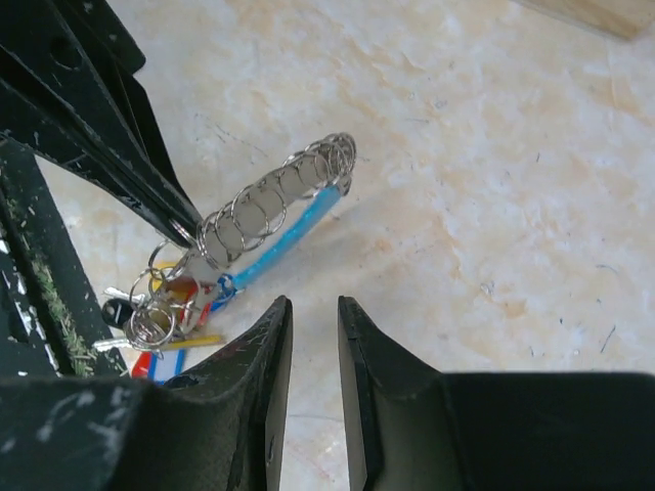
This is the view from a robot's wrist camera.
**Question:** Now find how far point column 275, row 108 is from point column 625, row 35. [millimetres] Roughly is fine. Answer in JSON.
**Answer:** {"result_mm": 307}

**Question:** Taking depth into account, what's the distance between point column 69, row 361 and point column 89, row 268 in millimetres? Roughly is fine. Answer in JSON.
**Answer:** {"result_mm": 72}

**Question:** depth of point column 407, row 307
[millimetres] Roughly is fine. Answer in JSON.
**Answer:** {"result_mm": 303}

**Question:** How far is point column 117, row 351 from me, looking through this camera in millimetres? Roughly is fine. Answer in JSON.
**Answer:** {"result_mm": 302}

